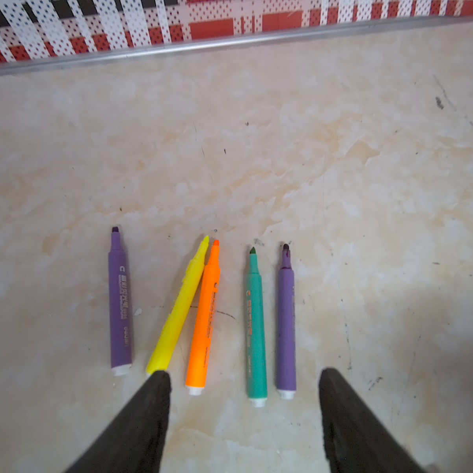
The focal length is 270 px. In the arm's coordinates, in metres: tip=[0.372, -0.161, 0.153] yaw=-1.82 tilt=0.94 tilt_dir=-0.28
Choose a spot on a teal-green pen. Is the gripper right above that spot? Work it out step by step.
Teal-green pen: pixel (256, 332)
Going straight down, the gripper lands at: (236, 380)
Error right in the image ≈ 0.016 m
Error up in the image ≈ 0.034 m
Image right, in the arm's axes = (cos(yaw), sin(yaw)) = (cos(-1.82), sin(-1.82)) = (-0.247, -0.969)
Image up, in the arm's axes = (-sin(yaw), cos(yaw)) = (0.969, -0.247)
Move = error right × image right + error up × image up = 0.016 × (-0.247, -0.969) + 0.034 × (0.969, -0.247) = (0.029, -0.024) m
Target = tip + move = (0.372, -0.161) + (0.029, -0.024) = (0.401, -0.185) m
Length of the move = √(0.029² + (-0.024)²) = 0.038 m
Lined up (within 0.02 m)? 0.038 ≥ 0.02, so no
